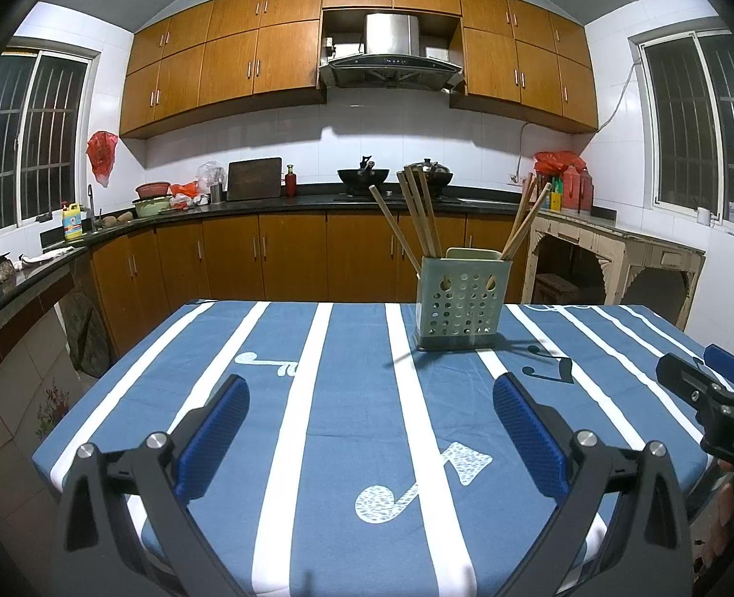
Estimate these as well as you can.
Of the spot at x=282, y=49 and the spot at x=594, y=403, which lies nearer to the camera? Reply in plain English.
Closer: the spot at x=594, y=403

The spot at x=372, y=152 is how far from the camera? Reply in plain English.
Approximately 1.92 m.

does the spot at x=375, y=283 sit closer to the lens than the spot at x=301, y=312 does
Nope

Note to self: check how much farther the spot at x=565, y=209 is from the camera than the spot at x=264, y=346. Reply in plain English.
That's about 1.28 m.

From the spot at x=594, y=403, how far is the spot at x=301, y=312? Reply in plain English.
Close to 0.52 m.

